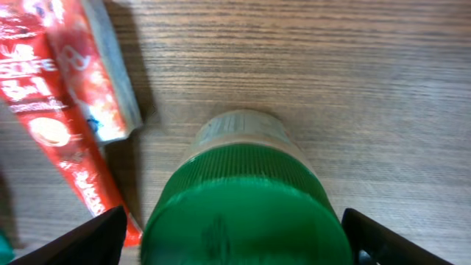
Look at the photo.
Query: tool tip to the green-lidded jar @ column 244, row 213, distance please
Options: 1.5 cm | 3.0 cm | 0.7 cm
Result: 3.0 cm
